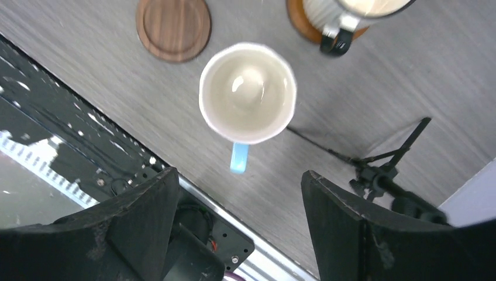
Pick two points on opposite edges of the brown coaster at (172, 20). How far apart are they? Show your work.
Physical span ~ 8.7 cm
Opposite edges: (137, 31), (210, 31)
Span in the image = 210 - 137 = 73 px
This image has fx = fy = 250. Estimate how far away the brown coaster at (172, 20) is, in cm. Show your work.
Depth = focal length * physical span / span in the image = 250 * 8.7 / 73 = 29.8 cm
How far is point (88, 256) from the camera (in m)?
0.063
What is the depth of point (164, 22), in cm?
29.8
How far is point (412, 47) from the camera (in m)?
0.308
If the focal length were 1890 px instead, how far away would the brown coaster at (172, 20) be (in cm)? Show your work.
Depth = focal length * physical span / span in the image = 1890 * 8.7 / 73 = 225.2 cm
